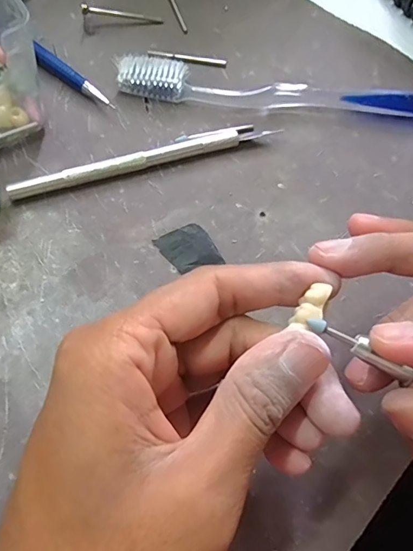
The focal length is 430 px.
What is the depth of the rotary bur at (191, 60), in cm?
24.2
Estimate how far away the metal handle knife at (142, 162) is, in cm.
21.4
